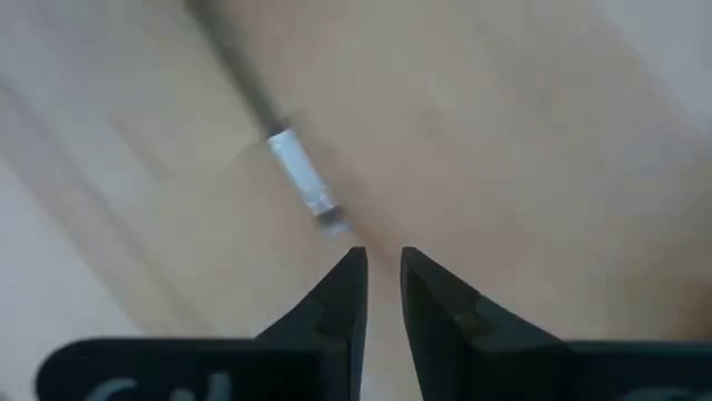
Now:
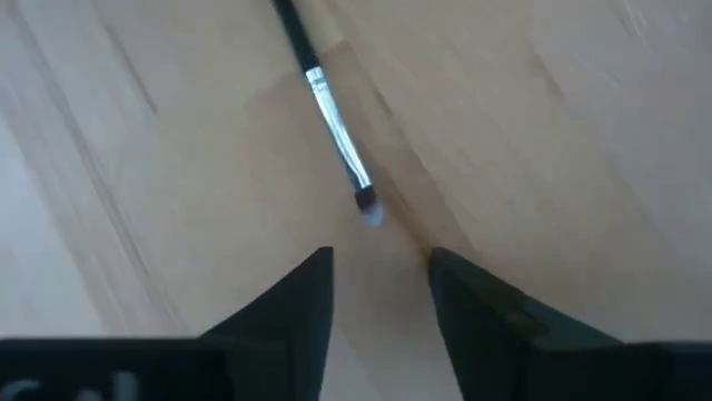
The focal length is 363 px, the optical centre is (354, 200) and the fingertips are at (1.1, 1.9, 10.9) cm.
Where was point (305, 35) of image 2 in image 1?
[267, 108]
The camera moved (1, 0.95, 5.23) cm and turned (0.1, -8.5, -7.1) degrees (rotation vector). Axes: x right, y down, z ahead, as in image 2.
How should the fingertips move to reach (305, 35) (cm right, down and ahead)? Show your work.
Match in image 1: (267, 108)
Lens distortion: small
Without the rotation = (267, 108) rotated by (-0.1, 8.5, 7.1) degrees = (334, 104)
Shift in y = 104 − 35 = 69 px
Pixels from centre = 104 − 200 = -96 px
Depth = (focal length × move down − pixels from centre × move ahead) / shift = (363 × 0.95 − (-96) × 5.23) / 69 = (344.85 − (-502.08)) / 69 = 846.93 / 69 = 12.3 cm
Right of the camera = (x − centre x) × depth / focal length = (305 − 354) × 12.3 / 363 = -1.7 cm
Down from the camera = (y − centre y) × depth / focal length = (35 − 200) × 12.3 / 363 = -5.6 cm
Offset = (right, down, depth) − fingertips = (-1.7, -5.6, 12.3) − (1.1, 1.9, 10.9) = (-2.8, -7.5, 1.4) cm
Between the fingers? no
